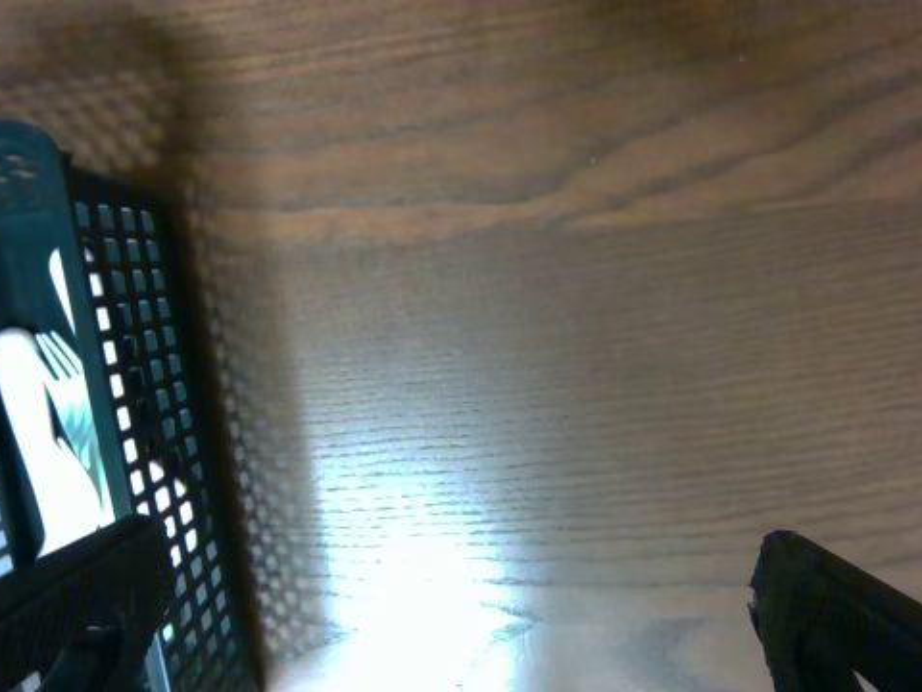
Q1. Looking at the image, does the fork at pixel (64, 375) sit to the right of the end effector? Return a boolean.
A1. False

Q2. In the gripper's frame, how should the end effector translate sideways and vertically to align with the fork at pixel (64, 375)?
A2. 184 mm left, 62 mm down.

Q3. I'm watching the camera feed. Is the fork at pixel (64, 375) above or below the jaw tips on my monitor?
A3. Above.

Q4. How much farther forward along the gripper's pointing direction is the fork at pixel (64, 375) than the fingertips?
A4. 182 mm.

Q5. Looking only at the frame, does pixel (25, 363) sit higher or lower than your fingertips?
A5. Higher.

